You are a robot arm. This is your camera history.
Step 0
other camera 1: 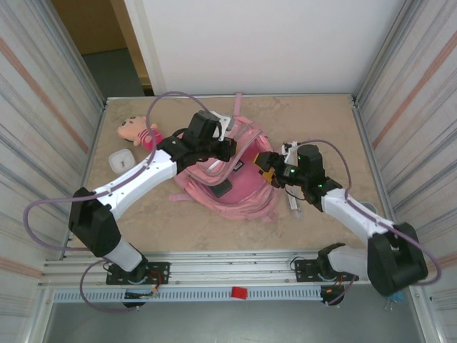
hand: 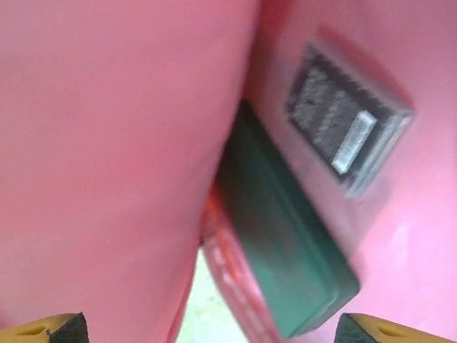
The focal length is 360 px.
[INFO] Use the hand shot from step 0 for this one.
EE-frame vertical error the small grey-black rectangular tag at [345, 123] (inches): 1.0 up
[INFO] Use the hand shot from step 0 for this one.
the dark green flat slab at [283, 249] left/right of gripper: right
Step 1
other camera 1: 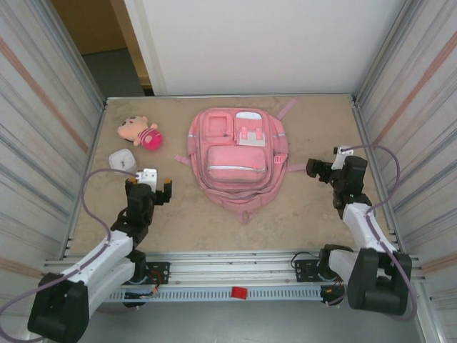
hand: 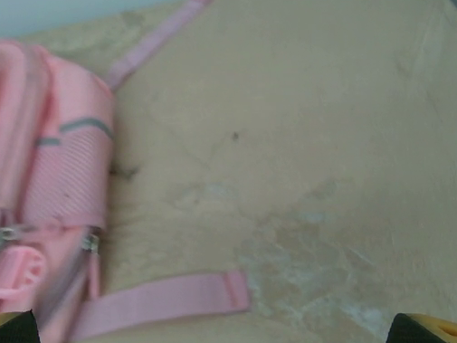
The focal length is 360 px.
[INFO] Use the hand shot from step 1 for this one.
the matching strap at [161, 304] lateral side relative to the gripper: left
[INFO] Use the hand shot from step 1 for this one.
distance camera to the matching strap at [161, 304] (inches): 9.1
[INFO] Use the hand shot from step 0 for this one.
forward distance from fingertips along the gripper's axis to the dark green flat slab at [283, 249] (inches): 5.3
